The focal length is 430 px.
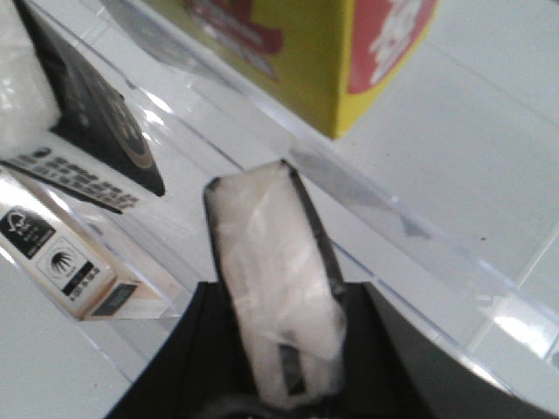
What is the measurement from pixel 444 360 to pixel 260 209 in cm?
4.9

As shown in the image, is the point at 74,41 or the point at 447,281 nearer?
the point at 447,281

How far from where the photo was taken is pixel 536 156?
0.26 m

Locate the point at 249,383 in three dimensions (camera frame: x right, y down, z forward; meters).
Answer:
(-0.006, 0.037, 0.087)

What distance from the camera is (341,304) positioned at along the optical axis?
97 mm

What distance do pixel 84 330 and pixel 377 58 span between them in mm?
233

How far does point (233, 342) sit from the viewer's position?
92 mm

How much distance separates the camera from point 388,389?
0.08 m

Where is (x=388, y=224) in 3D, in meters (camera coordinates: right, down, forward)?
(0.065, 0.015, 0.252)

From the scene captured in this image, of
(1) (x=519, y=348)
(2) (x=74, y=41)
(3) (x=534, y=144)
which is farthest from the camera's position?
(2) (x=74, y=41)

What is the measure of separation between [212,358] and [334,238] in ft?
0.56

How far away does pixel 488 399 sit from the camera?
0.07m

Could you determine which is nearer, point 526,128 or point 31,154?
point 31,154

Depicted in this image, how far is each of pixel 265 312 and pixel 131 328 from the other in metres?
0.18

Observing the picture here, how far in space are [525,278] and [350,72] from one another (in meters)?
0.21

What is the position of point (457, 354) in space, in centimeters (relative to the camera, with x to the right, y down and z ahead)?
(9.7, 8.3, 23.2)

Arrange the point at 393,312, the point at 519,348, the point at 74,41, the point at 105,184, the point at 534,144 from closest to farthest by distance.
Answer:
the point at 393,312 → the point at 105,184 → the point at 519,348 → the point at 534,144 → the point at 74,41

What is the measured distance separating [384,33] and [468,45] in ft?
0.78

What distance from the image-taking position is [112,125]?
144 millimetres

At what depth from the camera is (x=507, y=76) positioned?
0.890ft

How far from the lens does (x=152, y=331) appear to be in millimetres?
245

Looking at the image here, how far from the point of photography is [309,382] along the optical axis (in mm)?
86

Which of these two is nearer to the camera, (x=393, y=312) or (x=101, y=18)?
(x=393, y=312)
